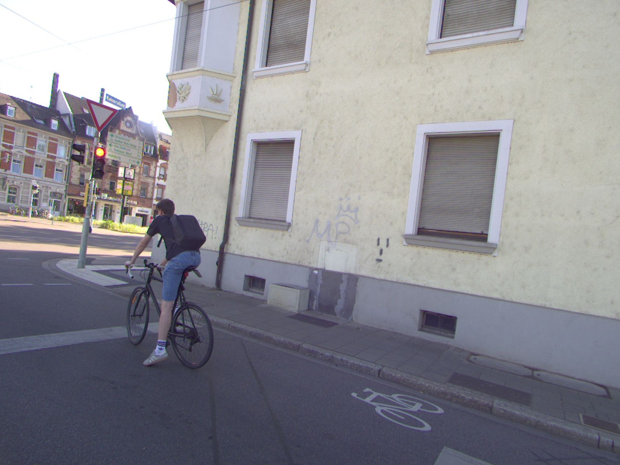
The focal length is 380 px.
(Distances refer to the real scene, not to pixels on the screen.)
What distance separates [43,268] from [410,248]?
29.3 feet

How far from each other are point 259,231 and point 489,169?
15.7ft

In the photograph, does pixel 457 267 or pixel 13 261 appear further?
pixel 13 261

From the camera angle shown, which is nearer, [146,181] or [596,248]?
[596,248]

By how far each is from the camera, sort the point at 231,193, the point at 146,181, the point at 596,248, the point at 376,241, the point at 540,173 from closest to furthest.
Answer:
the point at 596,248 < the point at 540,173 < the point at 376,241 < the point at 231,193 < the point at 146,181

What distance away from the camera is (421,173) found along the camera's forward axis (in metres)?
6.77

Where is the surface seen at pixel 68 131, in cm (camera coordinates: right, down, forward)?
(-3446, -1385, 5534)

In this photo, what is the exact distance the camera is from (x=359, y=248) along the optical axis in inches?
287

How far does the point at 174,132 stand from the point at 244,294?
4.85m

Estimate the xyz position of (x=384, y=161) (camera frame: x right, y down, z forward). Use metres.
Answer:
(1.39, -1.28, 7.14)

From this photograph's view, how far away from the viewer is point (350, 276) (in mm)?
7265

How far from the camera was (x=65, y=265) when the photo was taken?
10.6 metres

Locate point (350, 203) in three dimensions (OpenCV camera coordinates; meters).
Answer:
(0.80, -0.54, 7.46)

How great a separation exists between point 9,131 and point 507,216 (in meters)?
60.6

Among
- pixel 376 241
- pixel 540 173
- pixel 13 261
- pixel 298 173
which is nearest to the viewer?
pixel 540 173

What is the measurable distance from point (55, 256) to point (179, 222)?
1064cm

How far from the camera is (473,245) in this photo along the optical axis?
6097mm

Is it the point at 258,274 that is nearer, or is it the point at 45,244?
the point at 258,274

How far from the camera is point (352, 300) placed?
7.20 meters

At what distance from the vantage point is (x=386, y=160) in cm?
713

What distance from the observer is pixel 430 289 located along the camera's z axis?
6.44 metres

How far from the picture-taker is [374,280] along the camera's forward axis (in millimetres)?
7013

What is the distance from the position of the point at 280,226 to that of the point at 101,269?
547cm
